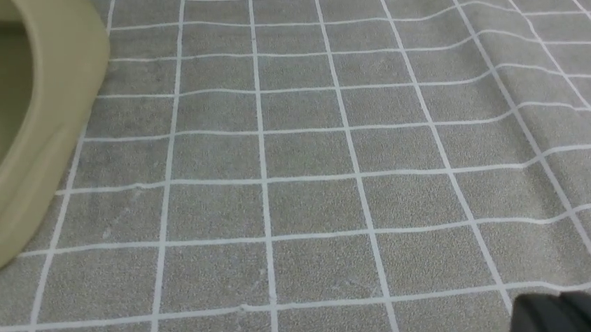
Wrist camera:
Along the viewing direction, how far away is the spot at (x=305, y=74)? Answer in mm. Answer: 396
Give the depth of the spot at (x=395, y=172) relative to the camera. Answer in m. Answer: 0.328
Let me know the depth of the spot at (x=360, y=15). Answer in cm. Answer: 45.3
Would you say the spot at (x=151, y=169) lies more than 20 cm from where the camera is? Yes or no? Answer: Yes
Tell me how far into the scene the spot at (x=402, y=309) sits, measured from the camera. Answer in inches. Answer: 10.3
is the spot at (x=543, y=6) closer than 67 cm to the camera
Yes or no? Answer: Yes
